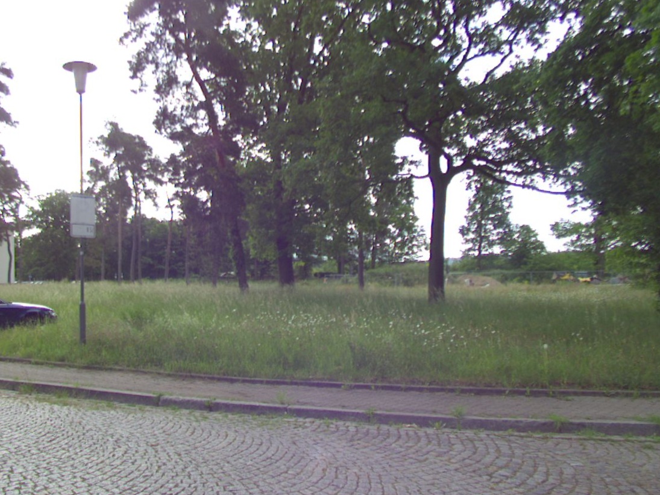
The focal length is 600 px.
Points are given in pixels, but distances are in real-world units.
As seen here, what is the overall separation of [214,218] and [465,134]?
14063mm

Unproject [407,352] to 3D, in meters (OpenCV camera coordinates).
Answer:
(1.10, 1.50, 9.13)

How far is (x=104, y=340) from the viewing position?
33.9 ft

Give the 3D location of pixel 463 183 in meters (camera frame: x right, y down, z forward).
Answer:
(5.92, -2.80, 29.08)

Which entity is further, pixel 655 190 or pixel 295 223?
pixel 295 223

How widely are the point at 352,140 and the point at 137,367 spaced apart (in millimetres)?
12730

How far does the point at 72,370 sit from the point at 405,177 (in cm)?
1765

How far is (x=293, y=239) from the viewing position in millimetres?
40586

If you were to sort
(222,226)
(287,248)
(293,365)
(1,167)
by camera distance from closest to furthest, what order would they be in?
1. (293,365)
2. (222,226)
3. (287,248)
4. (1,167)

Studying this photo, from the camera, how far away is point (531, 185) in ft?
94.8

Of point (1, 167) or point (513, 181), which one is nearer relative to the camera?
point (513, 181)

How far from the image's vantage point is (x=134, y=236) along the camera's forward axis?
242 feet

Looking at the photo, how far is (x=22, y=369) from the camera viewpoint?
9593mm

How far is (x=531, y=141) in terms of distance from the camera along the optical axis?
18.9 meters

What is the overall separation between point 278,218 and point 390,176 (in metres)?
14.7

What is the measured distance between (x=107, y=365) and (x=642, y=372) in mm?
7855

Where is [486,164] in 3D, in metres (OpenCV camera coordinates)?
(5.95, -3.12, 25.20)

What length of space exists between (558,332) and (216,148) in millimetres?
22464

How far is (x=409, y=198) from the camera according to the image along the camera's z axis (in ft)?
92.2

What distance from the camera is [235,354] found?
947 centimetres

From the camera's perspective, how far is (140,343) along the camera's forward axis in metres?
9.97

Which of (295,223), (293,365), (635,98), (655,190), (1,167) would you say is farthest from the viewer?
(1,167)

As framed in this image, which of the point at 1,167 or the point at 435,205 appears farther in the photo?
the point at 1,167
